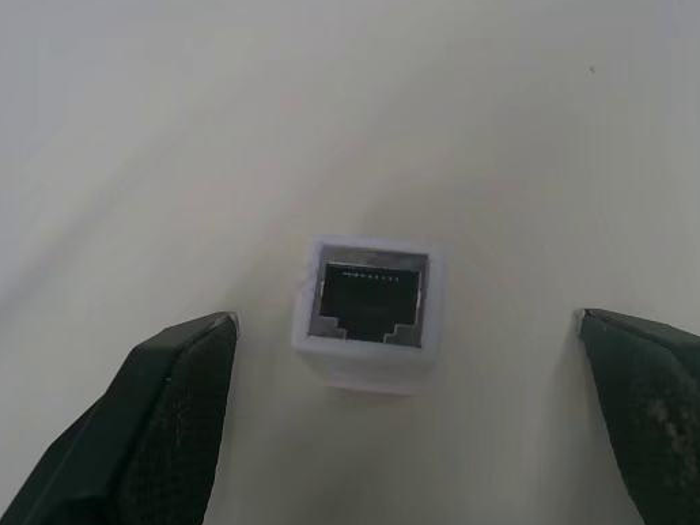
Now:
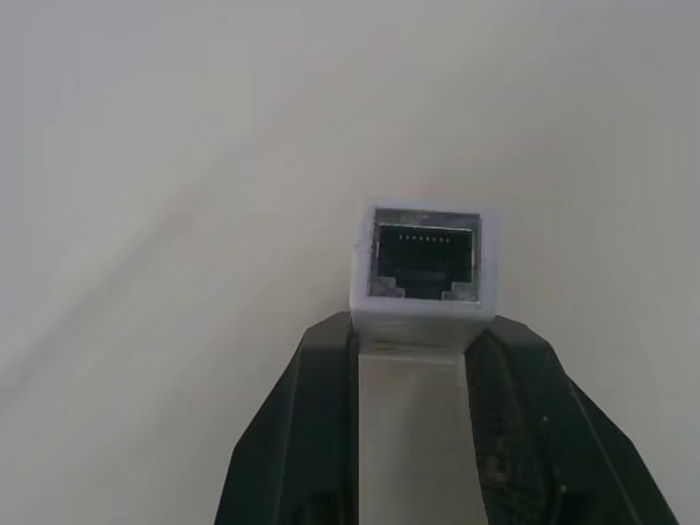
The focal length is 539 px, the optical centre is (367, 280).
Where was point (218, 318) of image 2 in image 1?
[129, 271]
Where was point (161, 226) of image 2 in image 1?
[69, 178]
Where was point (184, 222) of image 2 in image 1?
[94, 172]
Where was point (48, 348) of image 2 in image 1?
out of view
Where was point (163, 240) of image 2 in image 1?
[72, 192]
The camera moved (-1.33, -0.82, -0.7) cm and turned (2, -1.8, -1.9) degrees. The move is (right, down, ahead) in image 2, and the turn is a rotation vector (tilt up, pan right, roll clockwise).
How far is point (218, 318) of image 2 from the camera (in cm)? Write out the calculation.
Match in image 1: (129, 271)
Lens distortion: small
Without the rotation = (129, 271) rotated by (-2, 1.8, 1.9) degrees = (149, 282)
Parallax in x = 149 - 218 = -69 px
Pixels from centre = 149 - 367 = -218 px
Depth = (focal length · move right - pixels from centre · move ahead) / parallax = (539 · (-1.33) - (-218) · (-0.7)) / (-69) = (-716.87 - 152.6) / (-69) = -869.47 / (-69) = 12.6 cm
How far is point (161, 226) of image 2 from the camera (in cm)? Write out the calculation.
Match in image 1: (69, 178)
Lens distortion: small
Without the rotation = (69, 178) rotated by (-2, 1.8, 1.9) degrees = (96, 190)
Parallax in x = 96 - 161 = -65 px
Pixels from centre = 96 - 367 = -271 px
Depth = (focal length · move right - pixels from centre · move ahead) / parallax = (539 · (-1.33) - (-271) · (-0.7)) / (-65) = (-716.87 - 189.7) / (-65) = -906.57 / (-65) = 13.9 cm
